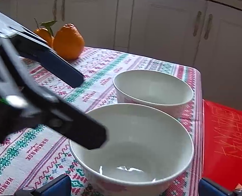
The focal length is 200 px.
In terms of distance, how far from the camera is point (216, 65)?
1.015 meters

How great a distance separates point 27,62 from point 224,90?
3.376ft

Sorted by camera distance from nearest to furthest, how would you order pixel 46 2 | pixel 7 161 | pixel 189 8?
pixel 7 161
pixel 189 8
pixel 46 2

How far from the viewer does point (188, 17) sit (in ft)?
3.120

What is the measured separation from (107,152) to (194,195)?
0.103 meters

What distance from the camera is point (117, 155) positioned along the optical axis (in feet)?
0.688

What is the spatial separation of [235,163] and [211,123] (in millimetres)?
93

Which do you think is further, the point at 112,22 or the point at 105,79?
the point at 112,22

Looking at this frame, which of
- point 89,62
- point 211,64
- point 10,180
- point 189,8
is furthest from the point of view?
point 211,64

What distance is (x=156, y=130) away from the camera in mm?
205

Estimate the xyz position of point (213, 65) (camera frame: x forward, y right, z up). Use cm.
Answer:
(102.0, 51.2, 20.1)

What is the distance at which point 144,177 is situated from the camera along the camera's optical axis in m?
0.192

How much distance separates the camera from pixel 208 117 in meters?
0.328

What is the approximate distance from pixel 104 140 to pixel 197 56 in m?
1.038

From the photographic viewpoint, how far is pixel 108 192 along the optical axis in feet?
0.468

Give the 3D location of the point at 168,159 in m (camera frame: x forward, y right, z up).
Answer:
(0.181, 0.046, -0.059)

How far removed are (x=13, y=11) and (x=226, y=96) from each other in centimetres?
155.4

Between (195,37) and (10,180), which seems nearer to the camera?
(10,180)

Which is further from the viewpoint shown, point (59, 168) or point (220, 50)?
point (220, 50)

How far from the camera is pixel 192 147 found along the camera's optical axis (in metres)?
0.161

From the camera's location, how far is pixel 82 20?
44.22 inches

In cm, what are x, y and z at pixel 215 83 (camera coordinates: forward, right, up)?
(106.2, 54.5, 10.0)

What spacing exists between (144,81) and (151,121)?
0.385 feet
